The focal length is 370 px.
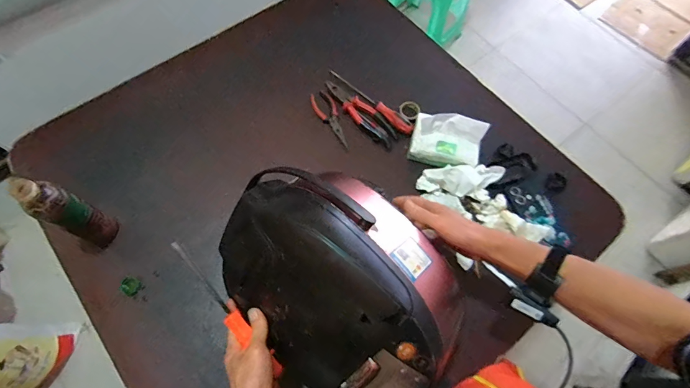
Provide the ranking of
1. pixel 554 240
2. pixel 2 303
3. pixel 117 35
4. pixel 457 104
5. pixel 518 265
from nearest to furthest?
pixel 518 265
pixel 554 240
pixel 457 104
pixel 117 35
pixel 2 303

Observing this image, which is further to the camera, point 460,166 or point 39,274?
point 39,274

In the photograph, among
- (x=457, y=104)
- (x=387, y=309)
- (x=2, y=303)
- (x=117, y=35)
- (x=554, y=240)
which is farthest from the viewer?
(x=2, y=303)

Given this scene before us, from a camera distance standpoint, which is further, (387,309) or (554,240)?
(554,240)

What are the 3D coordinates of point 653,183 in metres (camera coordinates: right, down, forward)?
(1.443, -0.051, 1.729)

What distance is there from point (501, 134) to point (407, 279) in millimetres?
573

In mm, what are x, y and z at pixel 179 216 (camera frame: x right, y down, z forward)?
(-339, 45, 759)

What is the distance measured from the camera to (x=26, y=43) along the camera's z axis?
3.442 feet

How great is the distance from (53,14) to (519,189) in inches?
53.58

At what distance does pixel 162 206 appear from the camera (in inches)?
29.54

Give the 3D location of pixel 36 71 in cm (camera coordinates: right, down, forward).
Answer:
(-90.9, -36.0, 109.1)

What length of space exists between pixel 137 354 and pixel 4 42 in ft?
3.185

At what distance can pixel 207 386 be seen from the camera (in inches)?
24.69

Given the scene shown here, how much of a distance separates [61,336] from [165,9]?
1.193 metres

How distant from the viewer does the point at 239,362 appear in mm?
457

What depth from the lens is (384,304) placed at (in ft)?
1.405

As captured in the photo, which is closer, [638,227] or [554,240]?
[554,240]

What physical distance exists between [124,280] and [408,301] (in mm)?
547

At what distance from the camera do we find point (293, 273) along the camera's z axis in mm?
454

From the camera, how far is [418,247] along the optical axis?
0.499 m

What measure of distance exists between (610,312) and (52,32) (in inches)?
58.39

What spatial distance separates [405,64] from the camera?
90.3 cm

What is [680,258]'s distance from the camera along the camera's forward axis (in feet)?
4.756
